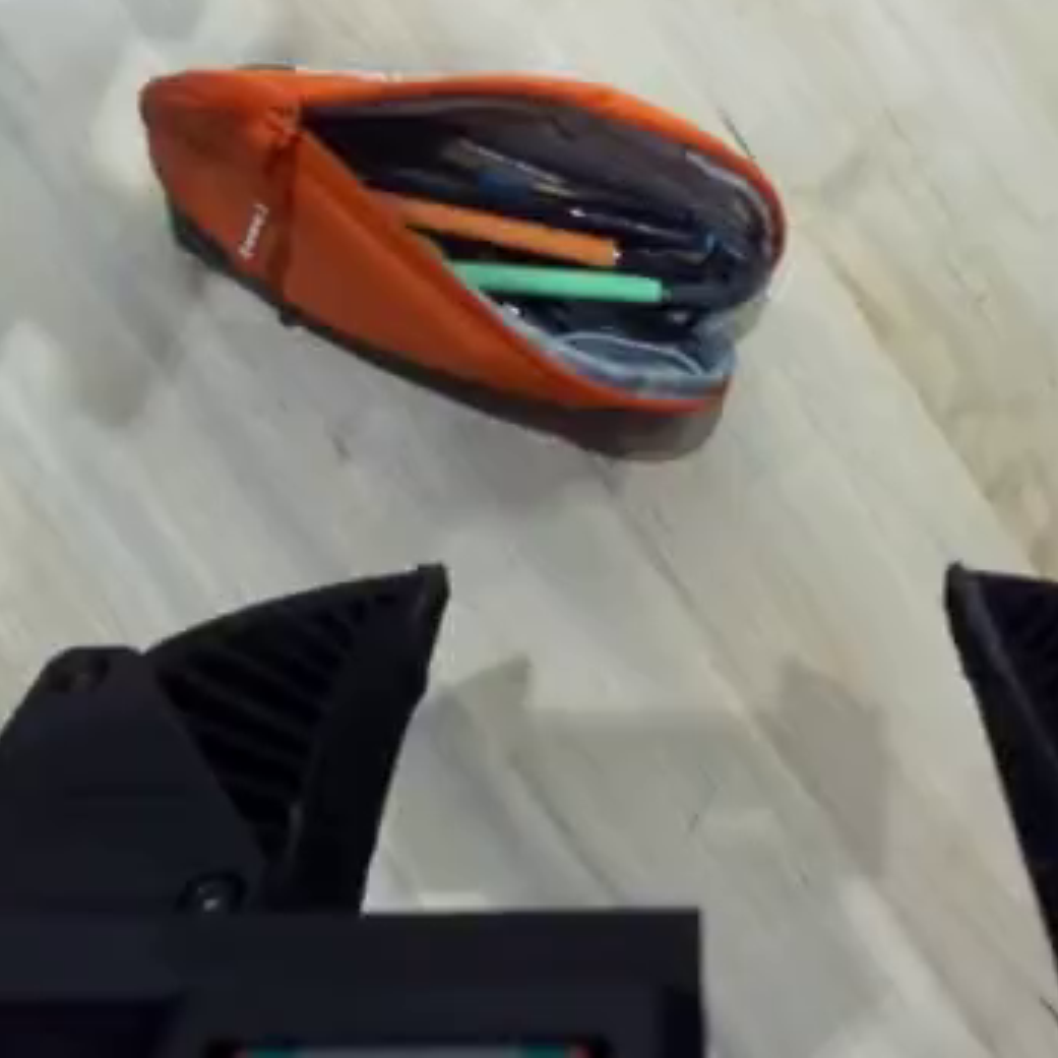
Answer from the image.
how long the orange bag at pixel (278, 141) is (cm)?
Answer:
22.3cm end to end.
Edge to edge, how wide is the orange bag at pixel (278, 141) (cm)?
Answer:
roughly 10.2cm
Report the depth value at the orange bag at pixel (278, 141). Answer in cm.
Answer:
Looks like 35.2cm.
